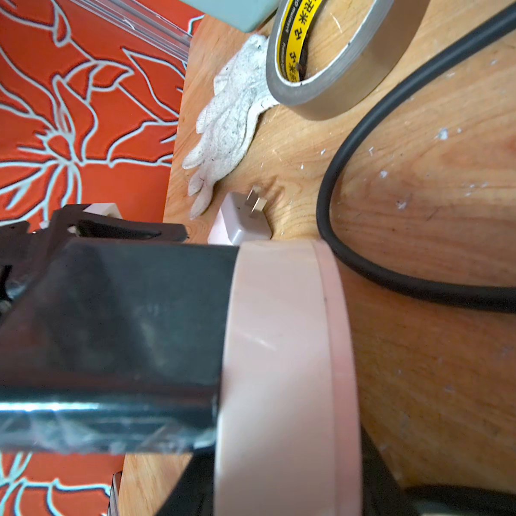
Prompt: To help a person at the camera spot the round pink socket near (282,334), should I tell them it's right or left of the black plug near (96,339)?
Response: right

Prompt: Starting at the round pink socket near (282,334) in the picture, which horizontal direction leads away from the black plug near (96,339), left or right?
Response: right

